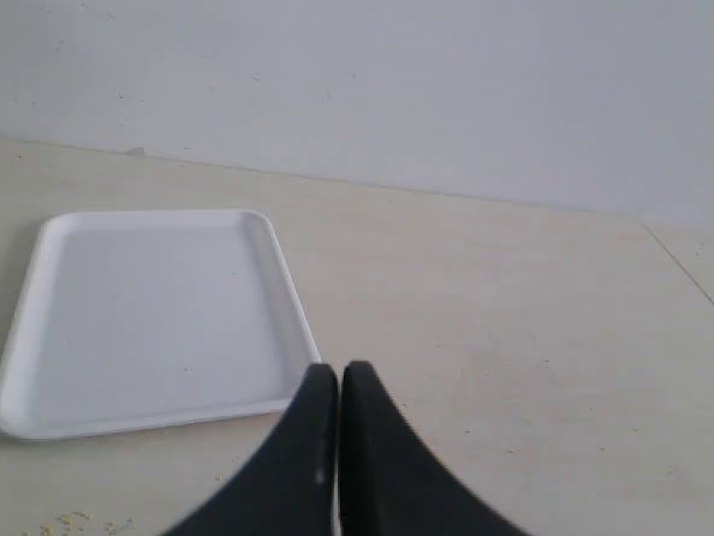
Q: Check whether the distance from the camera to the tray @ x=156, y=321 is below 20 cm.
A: no
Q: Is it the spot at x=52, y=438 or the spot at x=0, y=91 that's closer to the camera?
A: spot at x=52, y=438
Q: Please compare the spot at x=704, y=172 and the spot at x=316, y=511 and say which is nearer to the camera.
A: spot at x=316, y=511
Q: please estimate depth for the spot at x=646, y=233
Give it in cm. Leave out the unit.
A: 66.8
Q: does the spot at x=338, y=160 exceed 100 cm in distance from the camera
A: no
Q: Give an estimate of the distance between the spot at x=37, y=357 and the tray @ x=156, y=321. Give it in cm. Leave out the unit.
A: 7.8
